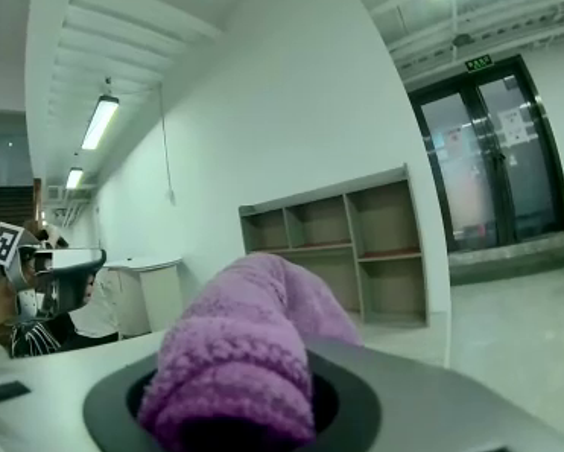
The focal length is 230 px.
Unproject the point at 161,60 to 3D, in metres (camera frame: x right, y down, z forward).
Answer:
(-1.081, -1.552, 1.623)

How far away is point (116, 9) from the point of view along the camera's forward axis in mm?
947

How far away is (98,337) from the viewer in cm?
110.3

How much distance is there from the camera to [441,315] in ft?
2.700

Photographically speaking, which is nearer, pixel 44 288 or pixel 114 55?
pixel 44 288

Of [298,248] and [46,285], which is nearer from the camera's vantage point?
[46,285]

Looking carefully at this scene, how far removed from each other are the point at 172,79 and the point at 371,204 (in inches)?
82.97

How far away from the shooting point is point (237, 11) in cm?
126.2

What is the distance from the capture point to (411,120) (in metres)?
0.859

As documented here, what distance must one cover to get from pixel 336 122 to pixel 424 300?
34.33 inches

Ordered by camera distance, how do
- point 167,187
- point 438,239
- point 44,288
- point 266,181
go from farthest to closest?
point 167,187 → point 266,181 → point 438,239 → point 44,288

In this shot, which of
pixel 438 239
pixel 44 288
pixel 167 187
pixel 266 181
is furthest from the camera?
pixel 167 187

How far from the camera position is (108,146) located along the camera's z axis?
2.846 meters

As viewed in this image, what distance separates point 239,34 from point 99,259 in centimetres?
171.6

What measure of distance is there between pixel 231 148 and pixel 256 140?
8.45 inches

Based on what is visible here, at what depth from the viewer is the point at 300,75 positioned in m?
1.100

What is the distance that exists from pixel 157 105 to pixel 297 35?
1695 mm

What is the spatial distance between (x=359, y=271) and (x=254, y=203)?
73.3 centimetres

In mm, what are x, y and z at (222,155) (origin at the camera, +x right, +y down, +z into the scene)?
(-405, -485, 1497)

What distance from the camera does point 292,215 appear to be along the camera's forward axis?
45.34 inches

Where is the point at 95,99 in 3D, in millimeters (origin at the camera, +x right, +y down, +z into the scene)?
(-2004, -1364, 1756)

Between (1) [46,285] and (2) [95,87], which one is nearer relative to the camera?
(1) [46,285]

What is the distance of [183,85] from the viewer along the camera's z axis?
66.91 inches
